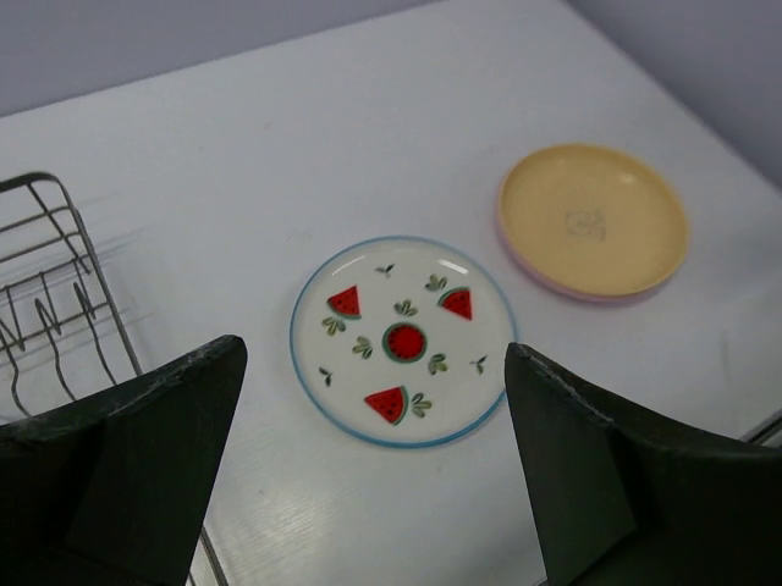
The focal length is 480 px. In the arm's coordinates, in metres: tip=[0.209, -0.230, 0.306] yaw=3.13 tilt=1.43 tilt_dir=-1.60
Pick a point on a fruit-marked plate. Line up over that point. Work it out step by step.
Fruit-marked plate: at (403, 329)
Spot straight below the gripper: (345, 498)
Gap right in the image ~ 0.047 m
Gap up in the image ~ 0.149 m
Image right, in the arm's axes = (cos(yaw), sin(yaw)) = (cos(3.13), sin(3.13)) = (-1.000, 0.012)
Image up, in the arm's axes = (-sin(yaw), cos(yaw)) = (-0.012, -1.000)
Move = gap right * image right + gap up * image up = 0.047 * (-1.000, 0.012) + 0.149 * (-0.012, -1.000) = (-0.049, -0.148) m
New position = tip + move = (0.209, -0.230) + (-0.049, -0.148) = (0.160, -0.378) m
Distance to move = sqrt((-0.049)**2 + (-0.148)**2) = 0.156 m
Already lined up (within 0.02 m)? 0.156 >= 0.02, so no
